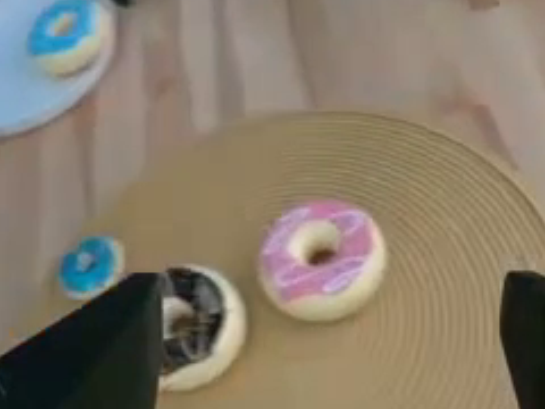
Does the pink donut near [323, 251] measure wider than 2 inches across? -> yep
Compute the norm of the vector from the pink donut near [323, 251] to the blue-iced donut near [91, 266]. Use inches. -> about 6.5 inches
